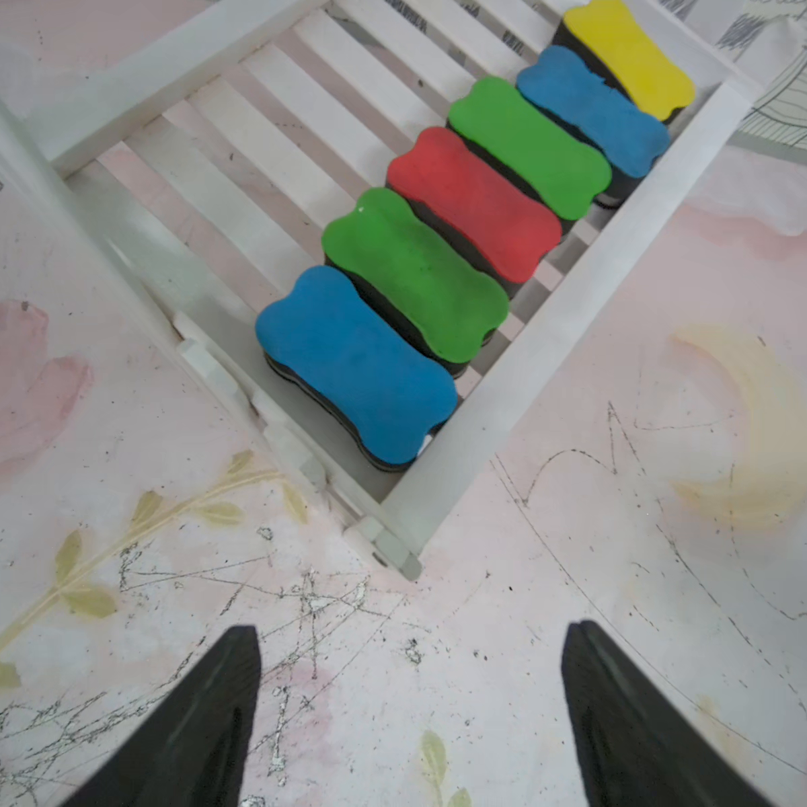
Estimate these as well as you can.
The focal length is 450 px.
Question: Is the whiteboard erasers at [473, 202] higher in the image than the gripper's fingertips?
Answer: Yes.

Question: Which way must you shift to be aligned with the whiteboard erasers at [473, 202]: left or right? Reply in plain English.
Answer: The lateral correction needed for the whiteboard erasers at [473, 202] is to the right.

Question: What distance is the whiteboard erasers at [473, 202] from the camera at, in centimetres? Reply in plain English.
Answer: Seen from the camera, the whiteboard erasers at [473, 202] lies at a depth of 17.9 cm.

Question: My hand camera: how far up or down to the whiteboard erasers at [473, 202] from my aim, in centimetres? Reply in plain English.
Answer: On the wrist cam picture, the whiteboard erasers at [473, 202] is away from where the fingers aim, vertically, by 7.0 cm up.

